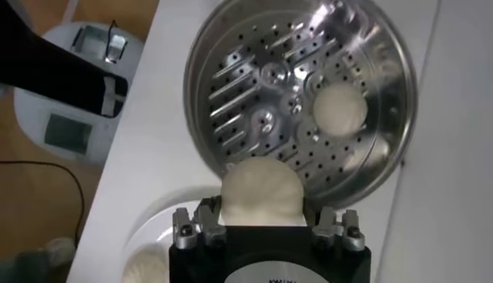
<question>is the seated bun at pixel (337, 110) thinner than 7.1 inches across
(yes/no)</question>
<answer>Yes.</answer>
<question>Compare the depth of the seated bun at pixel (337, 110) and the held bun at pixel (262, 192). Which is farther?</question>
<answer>My answer is the seated bun.</answer>
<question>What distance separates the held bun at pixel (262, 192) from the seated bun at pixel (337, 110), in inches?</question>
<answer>7.6 inches</answer>
